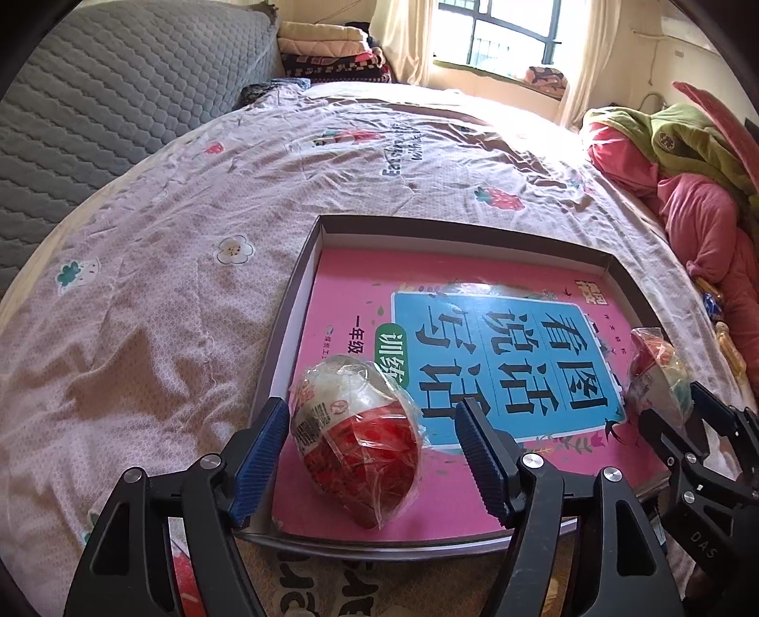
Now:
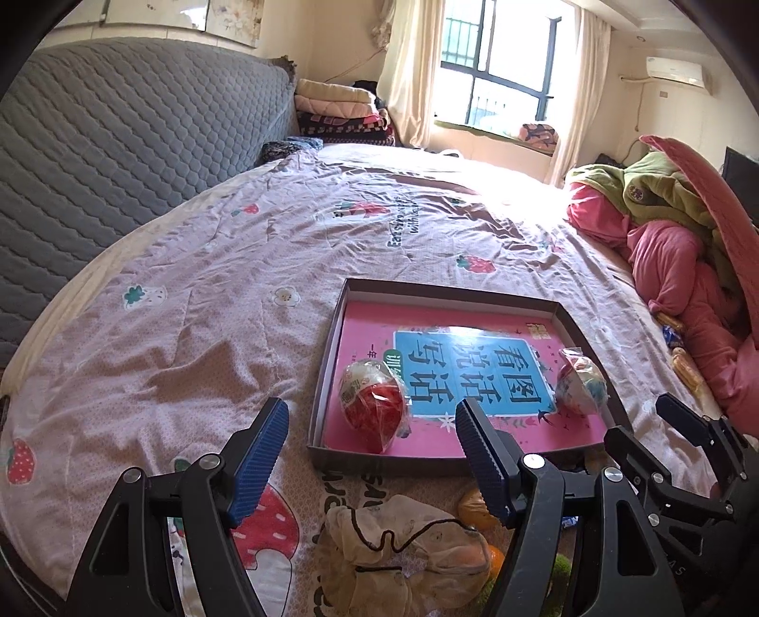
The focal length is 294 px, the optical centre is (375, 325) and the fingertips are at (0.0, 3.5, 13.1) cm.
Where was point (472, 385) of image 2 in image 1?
[517, 383]
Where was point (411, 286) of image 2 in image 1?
[416, 223]
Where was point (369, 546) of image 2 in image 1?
out of view
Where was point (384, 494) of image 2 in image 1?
[373, 589]
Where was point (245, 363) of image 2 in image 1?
[170, 358]
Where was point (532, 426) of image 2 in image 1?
[599, 448]
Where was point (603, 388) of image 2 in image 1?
[688, 392]
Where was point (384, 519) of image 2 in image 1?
out of view
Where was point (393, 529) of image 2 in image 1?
out of view
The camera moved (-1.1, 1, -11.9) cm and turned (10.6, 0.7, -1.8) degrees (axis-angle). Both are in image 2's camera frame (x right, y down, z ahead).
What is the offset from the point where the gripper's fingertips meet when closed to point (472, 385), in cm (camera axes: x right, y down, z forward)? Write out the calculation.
Match in image 1: (517, 383)
Lens distortion: large, but it has little effect on this depth
Corrected for the turn = (517, 383) rotated by (-10.6, -0.7, 1.8) degrees = (518, 447)
Shift in y = 447 - 385 = 62 px
Pixels from centre = 447 - 325 = 122 px
Depth = (focal length * move down - pixels from centre * move ahead) / shift = (294 * 1 - 122 * (-11.9)) / 62 = (294 - (-1451.8)) / 62 = 1745.8 / 62 = 28.2 cm
Right of the camera: about 9.8 cm
Down from the camera: about 6.0 cm
Offset = (right, down, depth) - fingertips = (9.8, 6.0, 28.2) - (0.0, 3.5, 13.1) = (9.8, 2.5, 15.1) cm
Would closing now pinch that exact spot? no
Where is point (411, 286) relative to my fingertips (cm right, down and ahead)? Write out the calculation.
Match in image 1: (416, 223)
Lens distortion: small
Corrected for the turn = (416, 223) rotated by (-10.6, -0.7, 1.8) degrees = (413, 282)
Shift in y = 282 - 286 = -4 px, too small to triangulate
Estimated depth: about 36.2 cm
Right of the camera = (x - centre x) * depth / focal length = (411 - 375) * 36.2 / 294 = 4.4 cm
Down from the camera = (y - centre y) * depth / focal length = (286 - 325) * 36.2 / 294 = -4.8 cm
Offset = (right, down, depth) - fingertips = (4.4, -4.8, 36.2) - (0.0, 3.5, 13.1) = (4.4, -8.3, 23.1) cm
Would closing now pinch that exact spot? no
